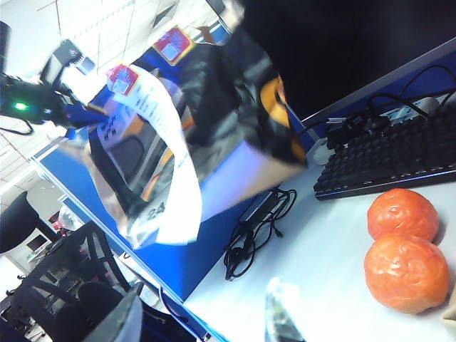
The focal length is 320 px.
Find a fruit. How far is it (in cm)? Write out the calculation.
Pixel: (406, 267)
Edge pixels: (406, 235), (406, 312)
Apparent size = 312 - 235 = 77 px
Physical size: about 7.2 cm
Depth = focal length * physical size / apparent size = 320 * 7.2 / 77 = 29.9 cm
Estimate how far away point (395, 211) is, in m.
0.366
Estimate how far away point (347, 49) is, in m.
0.521
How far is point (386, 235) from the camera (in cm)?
33.4
